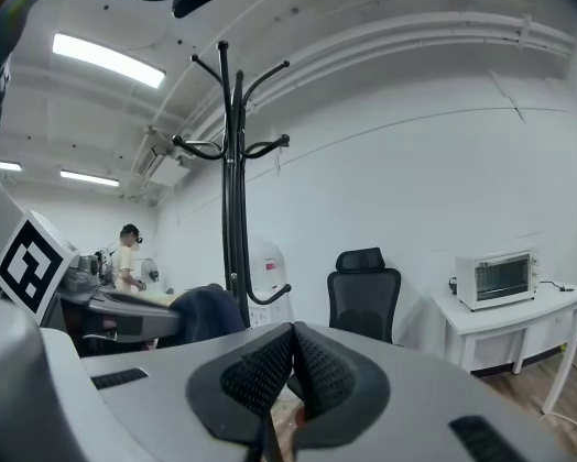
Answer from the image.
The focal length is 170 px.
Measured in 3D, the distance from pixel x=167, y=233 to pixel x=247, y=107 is 3.35 metres.
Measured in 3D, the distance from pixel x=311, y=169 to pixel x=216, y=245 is 1.68 metres.
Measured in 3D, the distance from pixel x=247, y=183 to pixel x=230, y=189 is 1.86 metres.
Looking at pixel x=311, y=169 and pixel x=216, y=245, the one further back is pixel x=216, y=245.
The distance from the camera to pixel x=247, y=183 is 2.09 metres.
